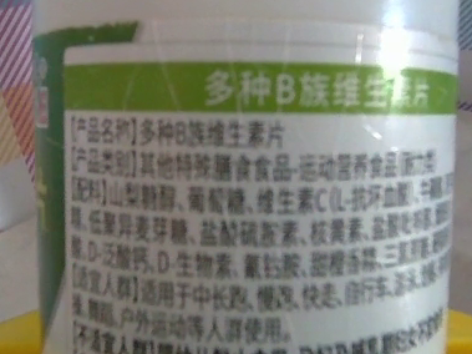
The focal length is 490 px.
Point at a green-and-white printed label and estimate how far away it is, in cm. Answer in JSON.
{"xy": [253, 231], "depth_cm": 4.4}
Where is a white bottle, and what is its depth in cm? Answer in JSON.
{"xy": [245, 44], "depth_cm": 4.4}
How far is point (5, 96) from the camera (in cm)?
57.9
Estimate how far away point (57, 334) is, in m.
0.053
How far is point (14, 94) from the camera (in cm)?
58.5
